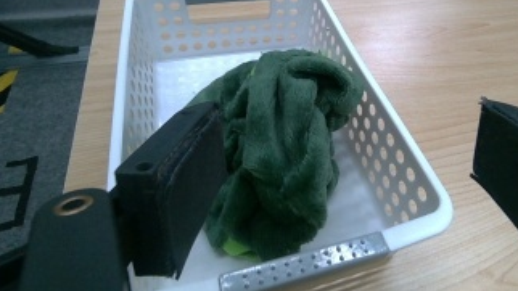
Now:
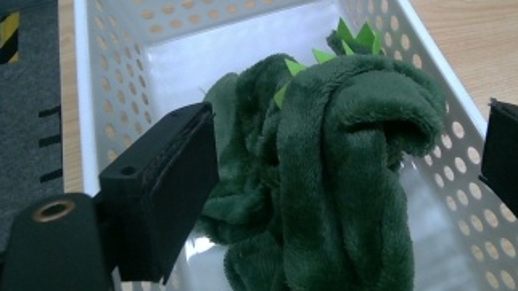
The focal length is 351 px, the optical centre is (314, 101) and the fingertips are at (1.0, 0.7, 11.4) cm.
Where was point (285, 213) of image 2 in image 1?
[248, 120]
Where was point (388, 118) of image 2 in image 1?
[318, 69]
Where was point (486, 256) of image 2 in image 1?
[392, 207]
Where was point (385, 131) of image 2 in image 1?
[317, 83]
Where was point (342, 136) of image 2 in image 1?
[290, 77]
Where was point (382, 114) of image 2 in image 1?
[314, 66]
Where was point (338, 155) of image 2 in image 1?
[286, 86]
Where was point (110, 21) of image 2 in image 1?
[139, 32]
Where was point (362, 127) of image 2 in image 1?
[303, 77]
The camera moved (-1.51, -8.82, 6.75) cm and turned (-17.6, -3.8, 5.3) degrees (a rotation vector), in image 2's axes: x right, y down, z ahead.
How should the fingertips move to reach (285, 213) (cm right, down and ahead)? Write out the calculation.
Same point in image 1: (248, 120)
Lens distortion: small
Corrected for the turn = (248, 120) rotated by (17.6, 3.8, -5.3) degrees = (267, 16)
Parallax in y = 16 - 213 = -197 px
Pixels from centre = 16 - 101 = -85 px
Depth = (focal length × move down - pixels from centre × move ahead) / parallax = (351 × (-8.82) - (-85) × 6.75) / (-197) = (-3095.82 - (-573.75)) / (-197) = -2522.07 / (-197) = 12.8 cm
Right of the camera = (x - centre x) × depth / focal length = (285 - 314) × 12.8 / 351 = -1.1 cm
Down from the camera = (y - centre y) × depth / focal length = (213 - 101) × 12.8 / 351 = 4.1 cm
From the fingertips = (right, down, depth) - fingertips = (-1.1, 4.1, 12.8) - (1.0, 0.7, 11.4) = (-2.1, 3.4, 1.4) cm
Between the fingers? no
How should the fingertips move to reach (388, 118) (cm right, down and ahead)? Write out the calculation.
Same point in image 1: (318, 69)
Lens distortion: small
Corrected for the turn = (318, 69) rotated by (17.6, 3.8, -5.3) degrees = (334, -48)
Parallax in y = -48 - 118 = -166 px
Pixels from centre = -48 - 101 = -149 px
Depth = (focal length × move down - pixels from centre × move ahead) / parallax = (351 × (-8.82) - (-149) × 6.75) / (-166) = (-3095.82 - (-1005.75)) / (-166) = -2090.07 / (-166) = 12.6 cm
Right of the camera = (x - centre x) × depth / focal length = (388 - 314) × 12.6 / 351 = 2.7 cm
Down from the camera = (y - centre y) × depth / focal length = (118 - 101) × 12.6 / 351 = 0.6 cm
From the fingertips = (right, down, depth) - fingertips = (2.7, 0.6, 12.6) - (1.0, 0.7, 11.4) = (1.7, -0.1, 1.2) cm
Between the fingers? maybe
